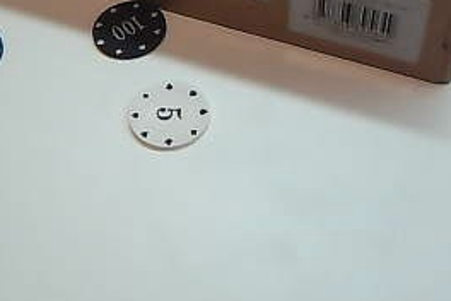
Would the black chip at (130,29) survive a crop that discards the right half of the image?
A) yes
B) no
A)
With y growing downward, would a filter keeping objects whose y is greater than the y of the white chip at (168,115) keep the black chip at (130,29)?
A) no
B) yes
A)
